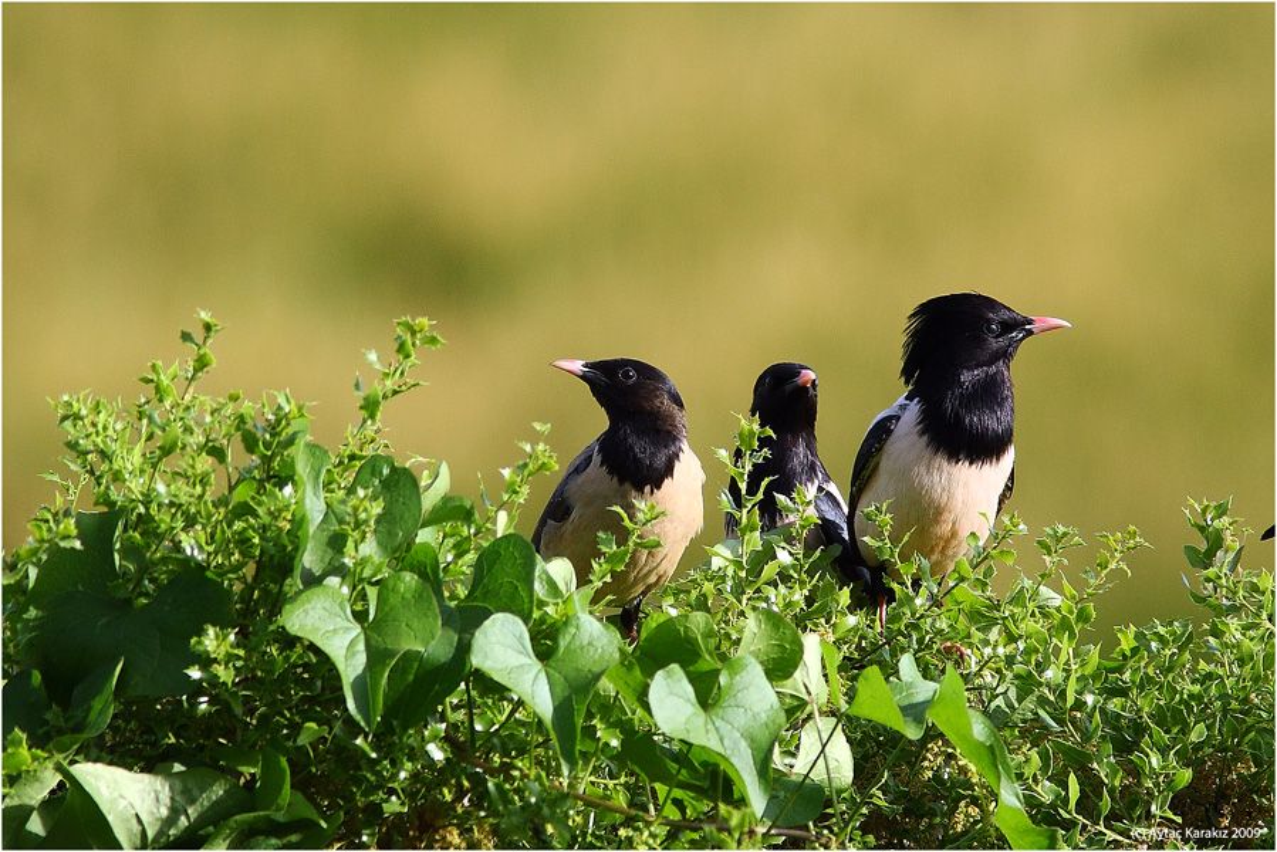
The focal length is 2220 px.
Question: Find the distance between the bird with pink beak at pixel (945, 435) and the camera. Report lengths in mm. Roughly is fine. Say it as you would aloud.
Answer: Seven hundred fifty-five millimetres

